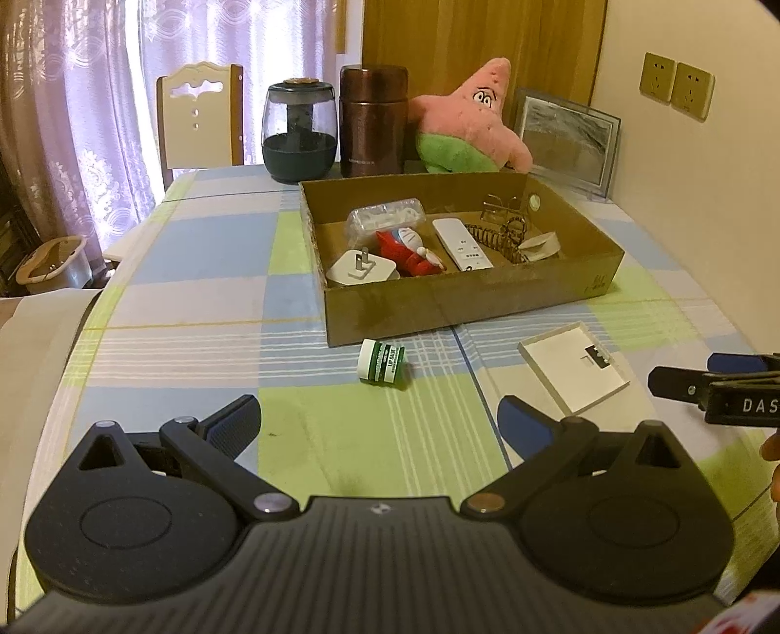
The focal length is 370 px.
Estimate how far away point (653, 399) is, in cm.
27.1
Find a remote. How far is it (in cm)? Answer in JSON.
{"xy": [462, 244], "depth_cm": 40.4}
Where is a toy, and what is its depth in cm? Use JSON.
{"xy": [411, 248], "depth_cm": 35.9}
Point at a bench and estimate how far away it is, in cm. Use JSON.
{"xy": [195, 302], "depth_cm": 33.6}
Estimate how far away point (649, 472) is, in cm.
5.7
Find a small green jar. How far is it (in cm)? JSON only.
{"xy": [382, 361], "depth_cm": 26.8}
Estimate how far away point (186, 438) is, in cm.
8.1
